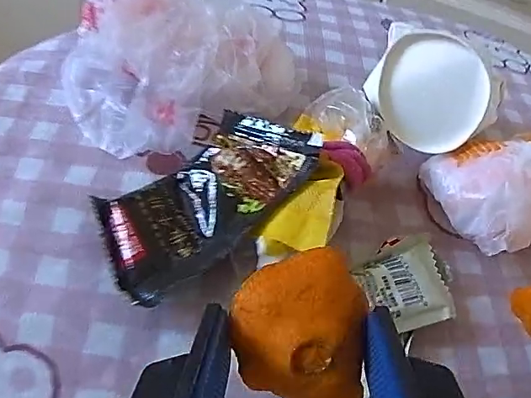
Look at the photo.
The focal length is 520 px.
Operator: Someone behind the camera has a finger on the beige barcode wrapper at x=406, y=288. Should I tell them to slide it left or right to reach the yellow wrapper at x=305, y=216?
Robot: left
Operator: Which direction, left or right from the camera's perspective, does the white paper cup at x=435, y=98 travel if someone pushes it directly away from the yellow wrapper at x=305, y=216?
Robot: right
